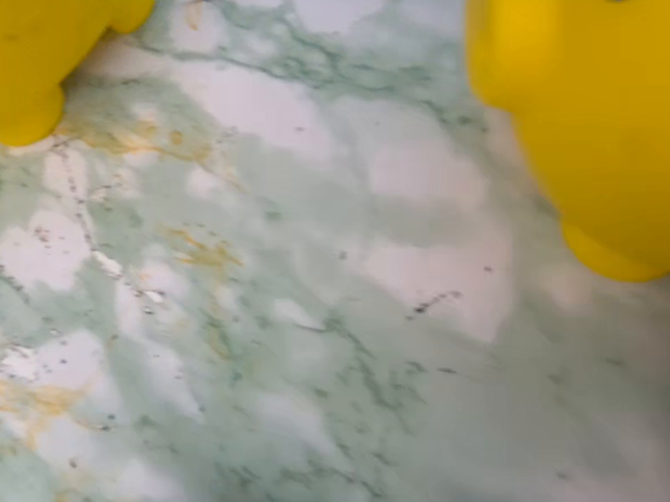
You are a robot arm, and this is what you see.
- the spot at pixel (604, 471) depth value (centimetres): 14.9
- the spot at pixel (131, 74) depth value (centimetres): 18.4
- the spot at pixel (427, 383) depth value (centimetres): 15.3
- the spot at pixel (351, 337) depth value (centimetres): 15.5
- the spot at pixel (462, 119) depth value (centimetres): 18.4
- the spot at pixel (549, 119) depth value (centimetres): 12.4
